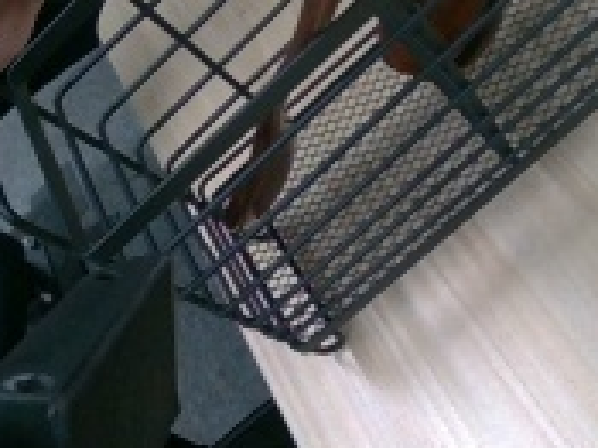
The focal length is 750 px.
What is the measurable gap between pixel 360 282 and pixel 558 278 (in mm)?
68

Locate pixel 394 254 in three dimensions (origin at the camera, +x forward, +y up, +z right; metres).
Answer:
(0.251, -0.011, 0.033)

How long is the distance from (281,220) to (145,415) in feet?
0.758

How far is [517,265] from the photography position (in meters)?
0.257

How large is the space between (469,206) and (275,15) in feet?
0.505

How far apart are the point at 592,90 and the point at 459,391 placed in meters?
0.109

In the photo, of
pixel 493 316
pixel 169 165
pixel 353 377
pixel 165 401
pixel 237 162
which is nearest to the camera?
pixel 165 401

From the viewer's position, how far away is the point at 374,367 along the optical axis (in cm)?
27.4

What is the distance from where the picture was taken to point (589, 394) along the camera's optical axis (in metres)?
0.230

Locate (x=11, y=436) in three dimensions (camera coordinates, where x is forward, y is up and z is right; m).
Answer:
(0.067, -0.019, -0.026)

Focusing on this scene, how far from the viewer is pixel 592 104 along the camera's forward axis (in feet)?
0.751

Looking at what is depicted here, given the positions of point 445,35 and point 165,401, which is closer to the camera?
point 165,401

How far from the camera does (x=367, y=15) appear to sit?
0.160 metres

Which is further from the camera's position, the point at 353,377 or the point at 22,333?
the point at 22,333

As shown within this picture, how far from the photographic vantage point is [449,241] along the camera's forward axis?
274 millimetres

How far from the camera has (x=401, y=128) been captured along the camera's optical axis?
0.303m

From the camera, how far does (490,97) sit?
0.935 ft

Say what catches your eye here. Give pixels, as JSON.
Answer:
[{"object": "basket", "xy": [422, 94]}, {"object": "utensils", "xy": [319, 25]}]
